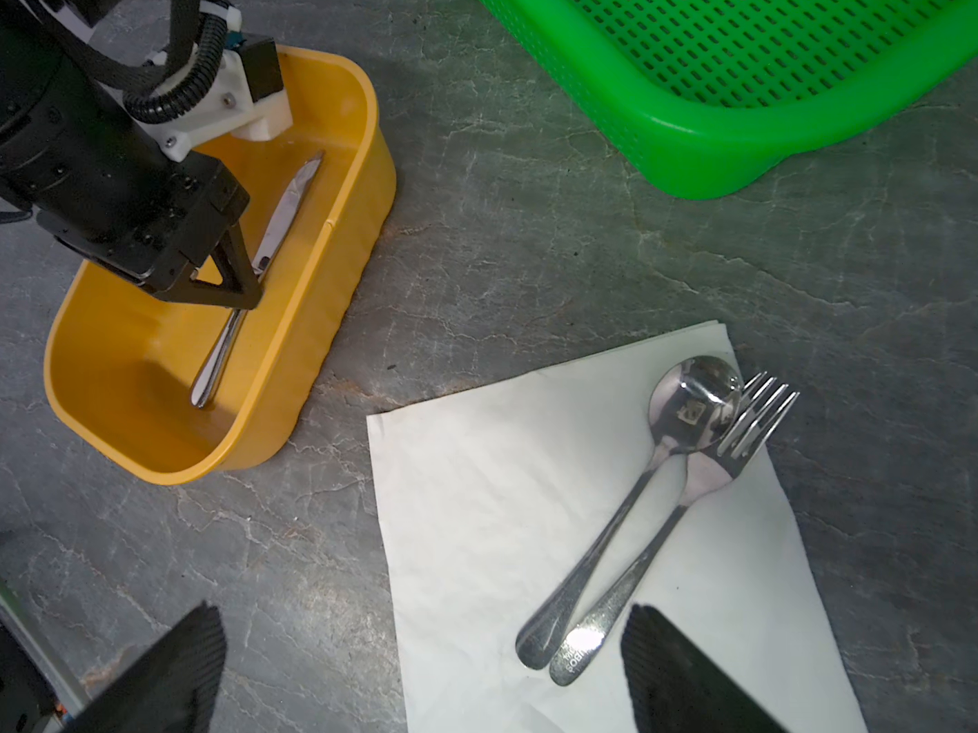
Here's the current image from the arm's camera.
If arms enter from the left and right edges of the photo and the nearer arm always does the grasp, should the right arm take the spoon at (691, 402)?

Yes.

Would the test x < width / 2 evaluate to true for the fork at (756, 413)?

No.

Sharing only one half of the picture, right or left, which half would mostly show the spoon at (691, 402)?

Right.

